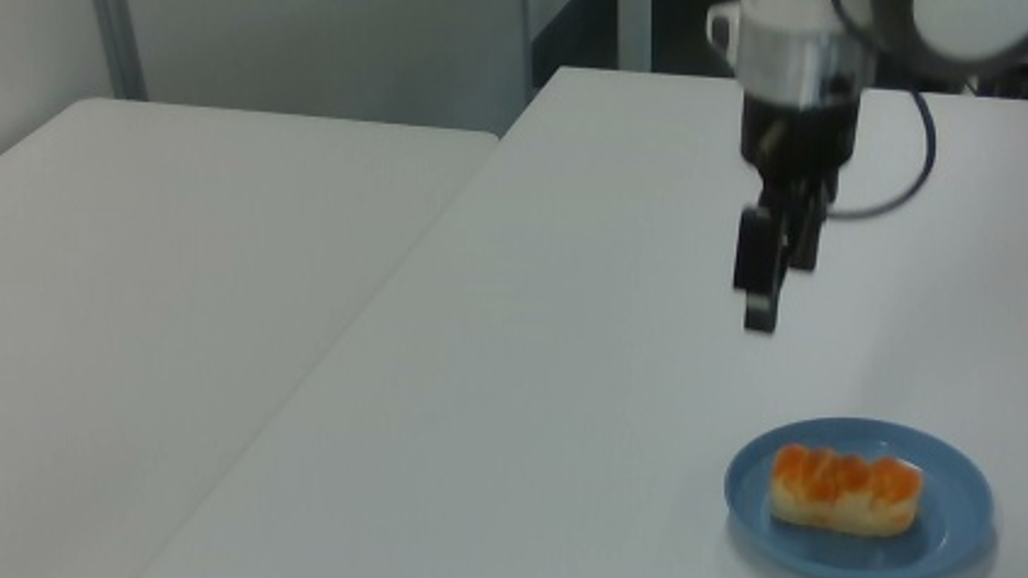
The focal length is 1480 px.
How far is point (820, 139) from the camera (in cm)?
94.9
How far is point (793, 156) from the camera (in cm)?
95.6
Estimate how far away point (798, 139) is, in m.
0.948
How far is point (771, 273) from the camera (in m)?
0.970
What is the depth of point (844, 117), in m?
0.948
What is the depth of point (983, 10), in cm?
78.3
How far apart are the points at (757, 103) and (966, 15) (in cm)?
18.4
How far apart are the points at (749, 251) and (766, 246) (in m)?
0.012
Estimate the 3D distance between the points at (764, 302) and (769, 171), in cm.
8.9
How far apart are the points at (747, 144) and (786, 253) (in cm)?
7.7
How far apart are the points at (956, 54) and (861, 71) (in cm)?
12.0
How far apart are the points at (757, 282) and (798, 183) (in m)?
0.070
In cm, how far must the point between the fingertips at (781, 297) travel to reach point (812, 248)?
4.8
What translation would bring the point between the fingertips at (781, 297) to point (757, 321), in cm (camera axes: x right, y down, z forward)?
-2.6, 2.2, -4.4
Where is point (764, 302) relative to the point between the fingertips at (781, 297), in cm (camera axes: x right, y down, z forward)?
-2.4, 1.0, -5.8
